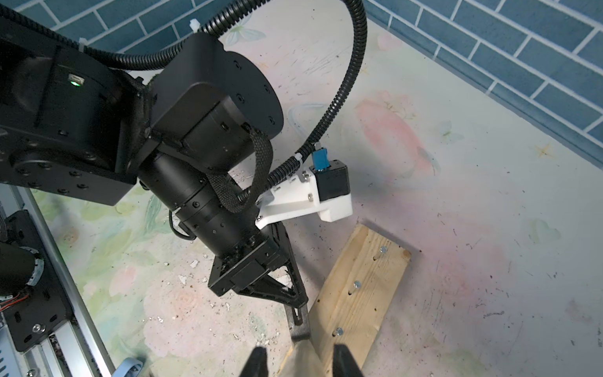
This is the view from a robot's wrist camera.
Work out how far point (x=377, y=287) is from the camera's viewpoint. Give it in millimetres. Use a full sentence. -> Relative to the camera, point (x=377, y=287) sits at a depth of 324 millimetres.
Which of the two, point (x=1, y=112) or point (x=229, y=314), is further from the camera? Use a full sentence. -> Between point (x=1, y=112) and point (x=229, y=314), the more distant from the lens is point (x=229, y=314).
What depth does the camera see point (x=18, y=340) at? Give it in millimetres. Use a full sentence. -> The z-distance from the camera to point (x=18, y=340) is 327 millimetres.
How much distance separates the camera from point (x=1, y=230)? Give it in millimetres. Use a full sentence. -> Relative to the camera, point (x=1, y=230) sits at a depth of 388 millimetres.
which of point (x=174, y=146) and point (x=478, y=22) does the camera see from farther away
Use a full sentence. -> Of point (x=174, y=146) and point (x=478, y=22), the one with the larger depth is point (x=478, y=22).
